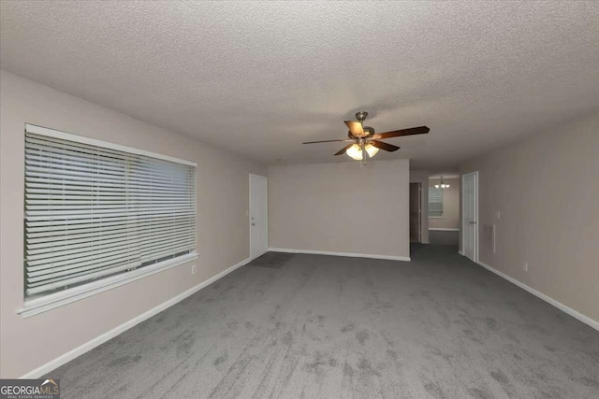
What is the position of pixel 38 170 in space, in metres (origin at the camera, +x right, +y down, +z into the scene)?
(-2.10, -0.23, 1.90)

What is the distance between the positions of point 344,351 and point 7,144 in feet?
10.3

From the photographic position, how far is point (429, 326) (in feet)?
8.43

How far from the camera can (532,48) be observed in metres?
1.44

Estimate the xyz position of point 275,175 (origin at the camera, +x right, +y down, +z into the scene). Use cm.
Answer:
(-64, -65, 628)

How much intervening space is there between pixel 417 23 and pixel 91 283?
3322 mm

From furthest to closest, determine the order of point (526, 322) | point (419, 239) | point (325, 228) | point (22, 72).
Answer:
point (419, 239), point (325, 228), point (526, 322), point (22, 72)

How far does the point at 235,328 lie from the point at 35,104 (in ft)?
8.73

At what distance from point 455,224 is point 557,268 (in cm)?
780

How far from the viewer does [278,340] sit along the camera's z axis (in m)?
2.33

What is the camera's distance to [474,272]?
14.6ft

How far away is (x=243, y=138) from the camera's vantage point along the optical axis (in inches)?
139

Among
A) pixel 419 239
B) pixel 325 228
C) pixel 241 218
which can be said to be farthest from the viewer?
pixel 419 239

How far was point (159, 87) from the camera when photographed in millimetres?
1960

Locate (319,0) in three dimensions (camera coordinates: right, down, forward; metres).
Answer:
(0.10, -0.94, 1.11)

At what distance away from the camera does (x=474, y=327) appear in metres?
2.54

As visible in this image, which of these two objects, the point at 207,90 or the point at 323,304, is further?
the point at 323,304

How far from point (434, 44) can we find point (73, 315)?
352cm

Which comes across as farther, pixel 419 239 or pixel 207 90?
pixel 419 239

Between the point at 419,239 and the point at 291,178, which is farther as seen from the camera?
the point at 419,239

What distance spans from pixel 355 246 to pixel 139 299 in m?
4.40

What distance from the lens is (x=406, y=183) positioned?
538cm

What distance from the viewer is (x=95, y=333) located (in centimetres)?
227
